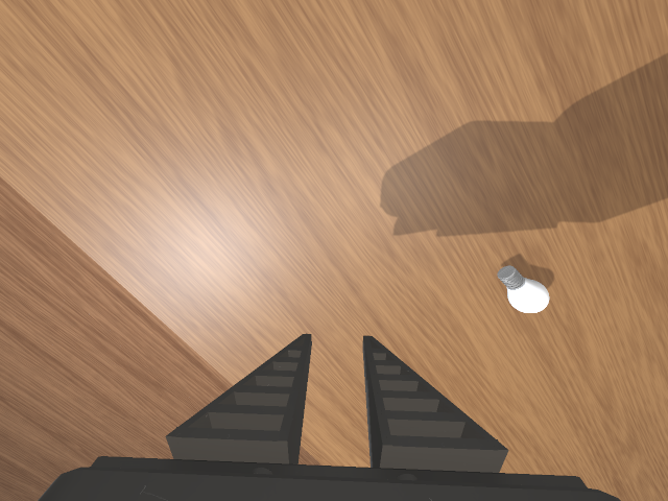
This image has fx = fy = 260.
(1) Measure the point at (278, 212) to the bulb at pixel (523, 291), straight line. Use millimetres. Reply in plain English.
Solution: Somewhere around 171 mm.
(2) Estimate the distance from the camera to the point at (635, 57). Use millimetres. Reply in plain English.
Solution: About 139 mm.
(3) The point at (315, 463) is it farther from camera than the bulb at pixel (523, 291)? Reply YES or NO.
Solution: YES
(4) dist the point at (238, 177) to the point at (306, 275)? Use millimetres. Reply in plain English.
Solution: Around 82 mm, point to point.
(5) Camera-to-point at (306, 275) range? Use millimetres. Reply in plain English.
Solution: Estimated at 194 mm.
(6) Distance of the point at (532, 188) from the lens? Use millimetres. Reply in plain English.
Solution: Estimated at 165 mm.
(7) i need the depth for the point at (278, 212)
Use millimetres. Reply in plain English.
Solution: The depth is 177 mm.
